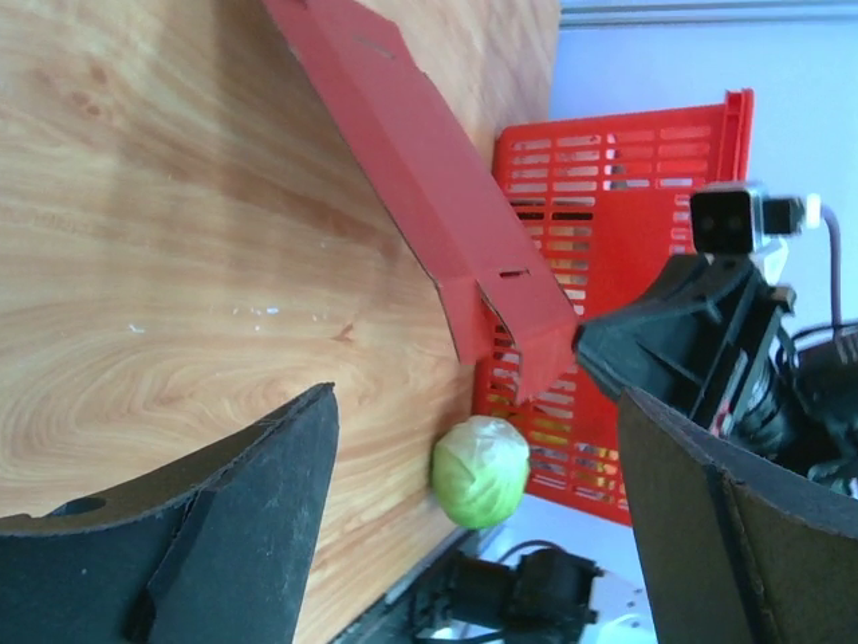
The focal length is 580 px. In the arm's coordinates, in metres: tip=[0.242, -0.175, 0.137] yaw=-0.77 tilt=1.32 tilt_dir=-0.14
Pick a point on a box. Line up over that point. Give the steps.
Box: at (426, 161)
Going straight down, the gripper lands at: (78, 340)
Offset right in the image ≈ 0.096 m
Offset up in the image ≈ 0.057 m
Image right, in the arm's axes = (cos(yaw), sin(yaw)) = (cos(-0.77), sin(-0.77)) = (0.718, -0.696)
Image up, in the arm's axes = (-sin(yaw), cos(yaw)) = (0.696, 0.718)
Move = offset right · image right + offset up · image up = 0.096 · (0.718, -0.696) + 0.057 · (0.696, 0.718) = (0.109, -0.026) m
New position = tip + move = (0.242, -0.175) + (0.109, -0.026) = (0.351, -0.201) m
Length of the move = √(0.109² + (-0.026)²) = 0.112 m
Lined up before moving (within 0.02 m)? 0.112 ≥ 0.02, so no
